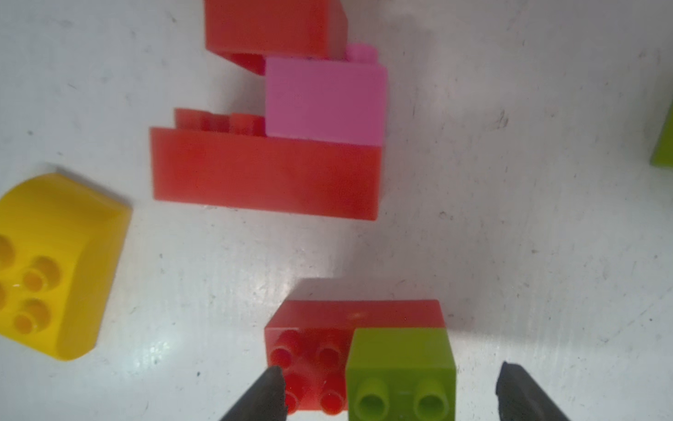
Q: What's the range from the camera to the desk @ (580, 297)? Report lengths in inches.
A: ~4.4 inches
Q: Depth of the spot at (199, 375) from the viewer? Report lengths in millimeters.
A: ~139 millimeters
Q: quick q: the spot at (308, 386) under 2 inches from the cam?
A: No
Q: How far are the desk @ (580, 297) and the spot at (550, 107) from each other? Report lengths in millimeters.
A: ~69 millimeters
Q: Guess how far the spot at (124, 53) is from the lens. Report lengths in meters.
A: ~0.115 meters
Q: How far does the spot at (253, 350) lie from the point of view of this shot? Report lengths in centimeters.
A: ~13.4 centimeters
